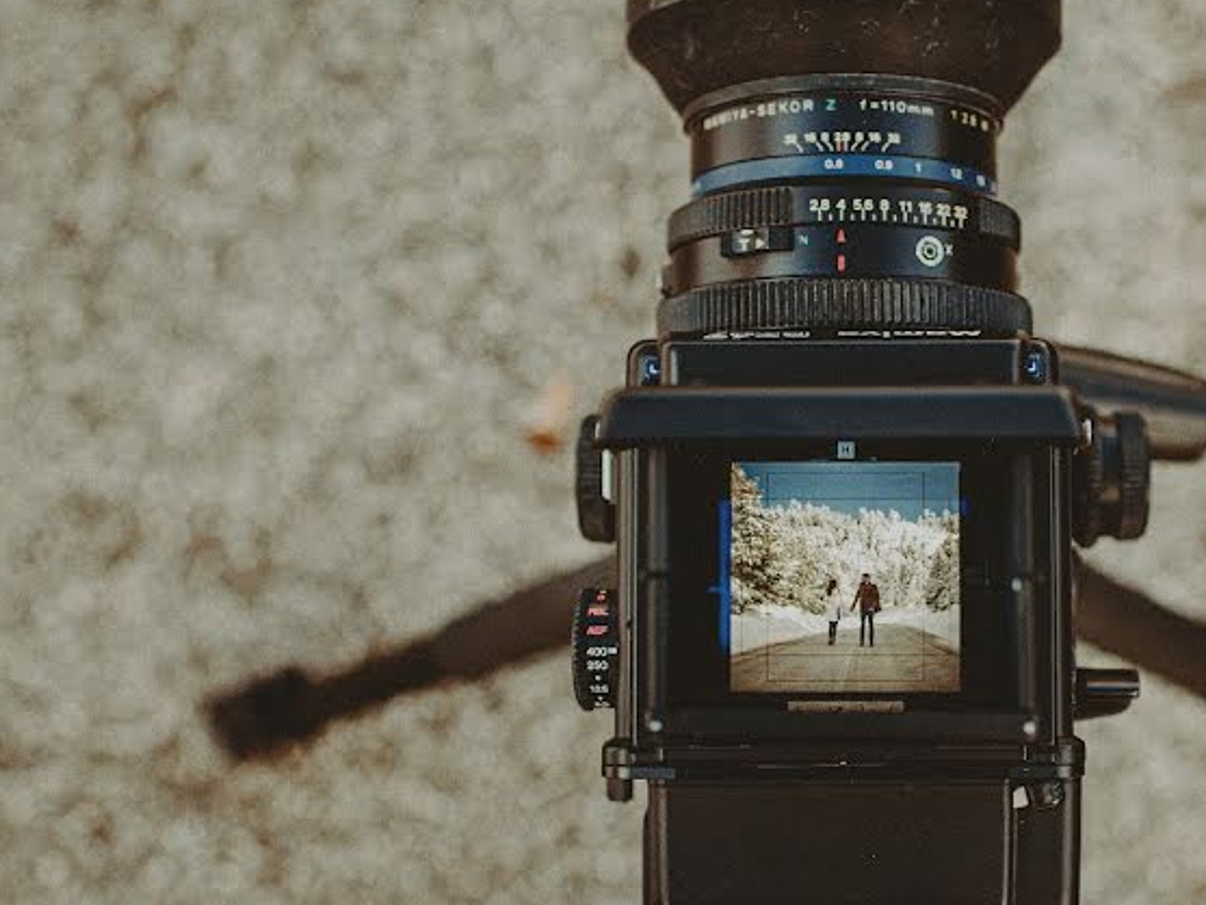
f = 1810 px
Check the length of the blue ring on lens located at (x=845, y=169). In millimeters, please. 71 millimetres
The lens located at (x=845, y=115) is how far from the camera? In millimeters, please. 428 millimetres
